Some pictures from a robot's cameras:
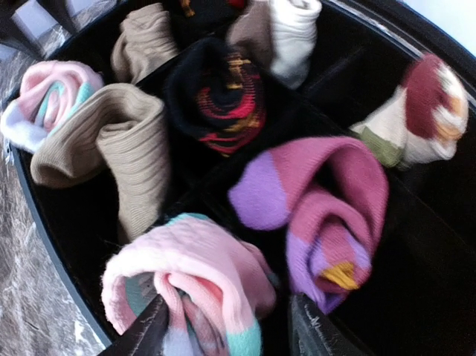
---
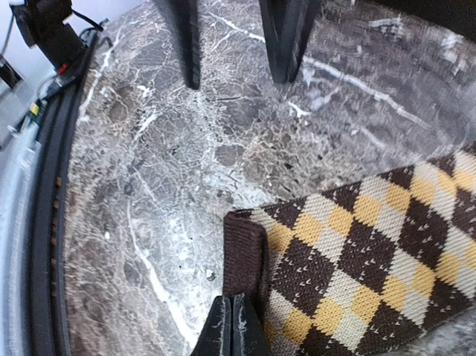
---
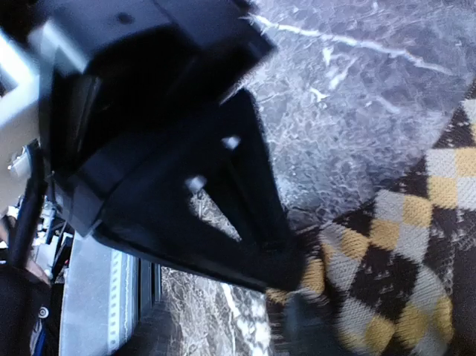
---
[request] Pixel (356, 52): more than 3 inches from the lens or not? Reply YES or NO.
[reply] YES
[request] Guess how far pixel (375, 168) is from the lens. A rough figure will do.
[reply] 4 inches
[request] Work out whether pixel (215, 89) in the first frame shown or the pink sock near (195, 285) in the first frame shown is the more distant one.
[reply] pixel (215, 89) in the first frame shown
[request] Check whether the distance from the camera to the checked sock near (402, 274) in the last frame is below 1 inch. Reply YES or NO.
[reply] NO
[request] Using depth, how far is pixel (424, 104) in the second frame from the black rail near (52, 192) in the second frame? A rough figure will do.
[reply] 11 inches
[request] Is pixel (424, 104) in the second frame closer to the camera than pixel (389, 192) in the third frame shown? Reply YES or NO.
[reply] NO
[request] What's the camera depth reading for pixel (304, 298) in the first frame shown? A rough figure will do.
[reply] 3 inches
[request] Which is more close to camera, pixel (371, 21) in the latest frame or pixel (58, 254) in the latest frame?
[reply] pixel (371, 21) in the latest frame
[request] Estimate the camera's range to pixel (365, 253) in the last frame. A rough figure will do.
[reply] 3 inches
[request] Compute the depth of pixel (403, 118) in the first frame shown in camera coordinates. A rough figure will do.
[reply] 5 inches
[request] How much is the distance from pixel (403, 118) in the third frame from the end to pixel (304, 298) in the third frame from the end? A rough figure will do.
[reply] 4 inches
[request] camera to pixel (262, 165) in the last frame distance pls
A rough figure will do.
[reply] 4 inches
